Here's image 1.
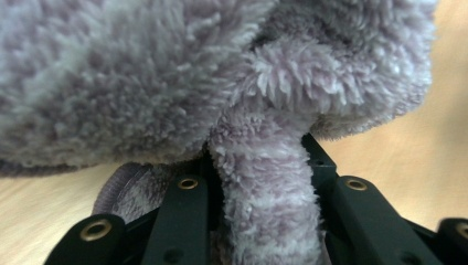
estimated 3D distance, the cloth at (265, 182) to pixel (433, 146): 12.7 cm.
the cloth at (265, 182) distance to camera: 6.7 cm.
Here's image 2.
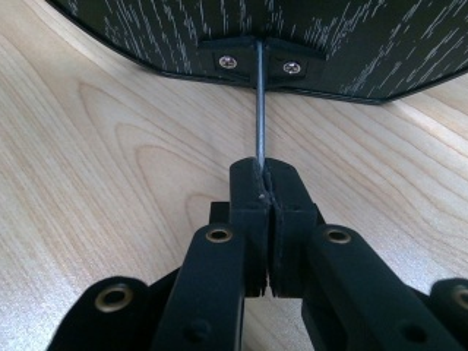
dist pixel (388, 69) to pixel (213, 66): 6.6 cm.
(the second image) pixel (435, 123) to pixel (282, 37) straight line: 8.6 cm.
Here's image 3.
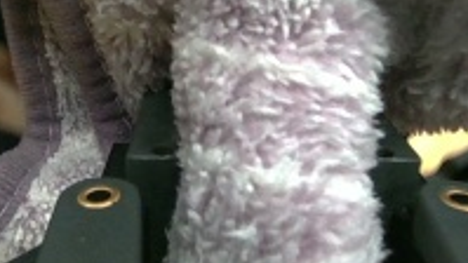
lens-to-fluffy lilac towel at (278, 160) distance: 7.0 cm.
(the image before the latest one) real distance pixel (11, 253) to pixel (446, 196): 15.4 cm.
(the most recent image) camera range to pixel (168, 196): 8.2 cm.
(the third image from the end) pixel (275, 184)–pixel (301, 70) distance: 3.2 cm.
